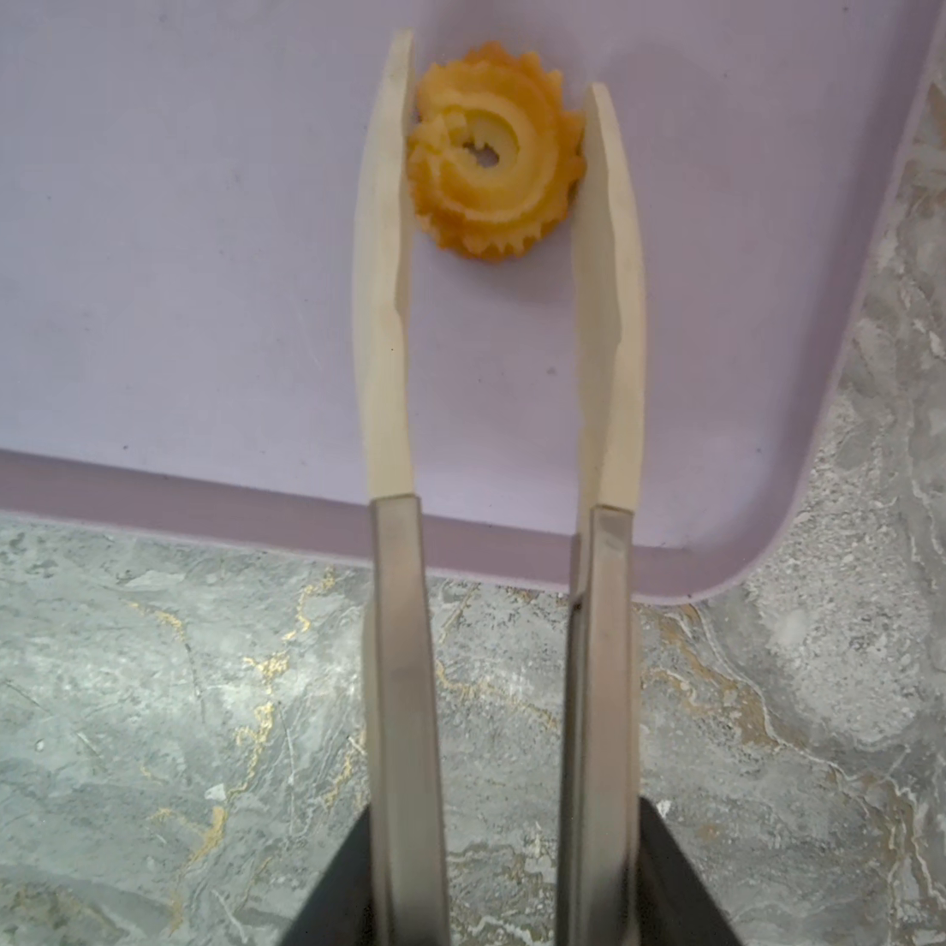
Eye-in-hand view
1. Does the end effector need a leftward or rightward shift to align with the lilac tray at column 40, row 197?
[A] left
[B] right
[A] left
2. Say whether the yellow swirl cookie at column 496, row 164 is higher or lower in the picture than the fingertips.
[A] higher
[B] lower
[A] higher
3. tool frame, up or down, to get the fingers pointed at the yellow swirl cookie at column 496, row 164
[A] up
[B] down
[A] up
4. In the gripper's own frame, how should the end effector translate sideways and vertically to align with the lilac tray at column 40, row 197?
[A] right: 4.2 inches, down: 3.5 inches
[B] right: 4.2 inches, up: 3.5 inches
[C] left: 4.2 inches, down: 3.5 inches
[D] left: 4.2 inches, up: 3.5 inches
[D] left: 4.2 inches, up: 3.5 inches
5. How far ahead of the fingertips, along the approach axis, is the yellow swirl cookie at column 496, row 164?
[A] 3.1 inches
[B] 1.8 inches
[A] 3.1 inches
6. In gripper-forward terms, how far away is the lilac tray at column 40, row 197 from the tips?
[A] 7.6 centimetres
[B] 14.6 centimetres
[A] 7.6 centimetres
